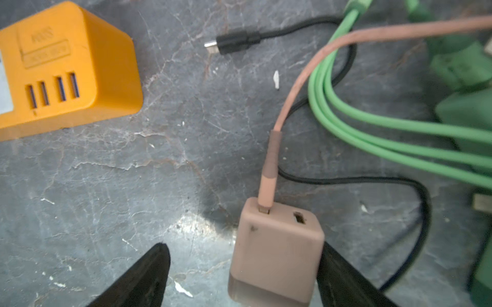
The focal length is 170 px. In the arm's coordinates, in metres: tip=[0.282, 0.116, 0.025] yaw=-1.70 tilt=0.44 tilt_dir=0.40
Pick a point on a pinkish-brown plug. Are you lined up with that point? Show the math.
Pinkish-brown plug: at (277, 249)
Where the gripper would land: (238, 249)
Gap right in the image ≈ 0.021 m
Gap up in the image ≈ 0.012 m
Image right, in the arm's axes = (cos(yaw), sin(yaw)) = (cos(-1.70), sin(-1.70)) = (-0.129, -0.992)
Image up, in the arm's axes = (-sin(yaw), cos(yaw)) = (0.992, -0.129)
Move = gap right × image right + gap up × image up = 0.021 × (-0.129, -0.992) + 0.012 × (0.992, -0.129) = (0.009, -0.022) m
Target = tip + move = (0.282, 0.116) + (0.009, -0.022) = (0.291, 0.094) m
Distance to move = √(0.009² + (-0.022)²) = 0.024 m
Lined up (within 0.02 m)? 0.024 ≥ 0.02, so no
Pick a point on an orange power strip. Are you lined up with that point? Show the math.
Orange power strip: at (67, 66)
Where the gripper would land: (238, 249)
Gap right in the image ≈ -0.087 m
Gap up in the image ≈ 0.092 m
Image right, in the arm's axes = (cos(yaw), sin(yaw)) = (cos(-1.70), sin(-1.70)) = (-0.129, -0.992)
Image up, in the arm's axes = (-sin(yaw), cos(yaw)) = (0.992, -0.129)
Move = gap right × image right + gap up × image up = -0.087 × (-0.129, -0.992) + 0.092 × (0.992, -0.129) = (0.102, 0.074) m
Target = tip + move = (0.282, 0.116) + (0.102, 0.074) = (0.384, 0.190) m
Distance to move = √(0.102² + 0.074²) = 0.126 m
Lined up (within 0.02 m)? 0.126 ≥ 0.02, so no
